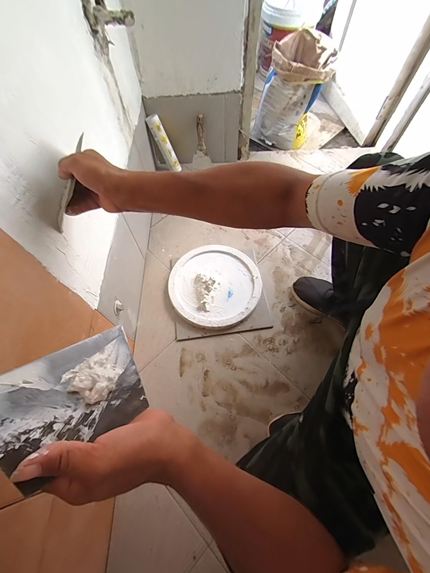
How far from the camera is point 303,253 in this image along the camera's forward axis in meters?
0.92

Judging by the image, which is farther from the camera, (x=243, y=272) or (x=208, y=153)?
(x=208, y=153)

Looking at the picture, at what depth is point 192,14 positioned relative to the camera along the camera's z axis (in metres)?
0.76

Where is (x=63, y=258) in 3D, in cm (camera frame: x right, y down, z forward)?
(-25.5, -4.8, 42.2)

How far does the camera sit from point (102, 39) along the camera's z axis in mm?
586

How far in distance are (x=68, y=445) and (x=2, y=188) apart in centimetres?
30.1

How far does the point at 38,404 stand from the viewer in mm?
220

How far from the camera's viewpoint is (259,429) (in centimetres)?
65.6

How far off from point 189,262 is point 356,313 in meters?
0.56

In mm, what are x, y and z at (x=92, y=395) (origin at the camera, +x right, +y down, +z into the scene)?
(-116, 103, 238)

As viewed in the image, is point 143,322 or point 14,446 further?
point 143,322

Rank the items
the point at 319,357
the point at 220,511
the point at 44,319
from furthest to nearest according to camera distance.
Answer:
the point at 319,357
the point at 44,319
the point at 220,511

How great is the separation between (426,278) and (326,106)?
176.4 centimetres

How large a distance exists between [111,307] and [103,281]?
7.2 centimetres

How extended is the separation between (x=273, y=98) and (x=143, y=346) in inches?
46.58

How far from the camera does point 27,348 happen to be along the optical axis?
13.29 inches

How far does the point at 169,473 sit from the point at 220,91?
1139 millimetres

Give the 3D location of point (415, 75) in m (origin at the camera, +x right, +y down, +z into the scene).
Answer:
(0.897, -0.941, 1.120)

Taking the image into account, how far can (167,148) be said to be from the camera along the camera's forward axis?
104.9cm

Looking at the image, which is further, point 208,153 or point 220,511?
point 208,153

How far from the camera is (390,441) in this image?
229mm

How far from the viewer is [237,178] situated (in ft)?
1.10

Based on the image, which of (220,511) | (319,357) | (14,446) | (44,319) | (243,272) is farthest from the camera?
(243,272)
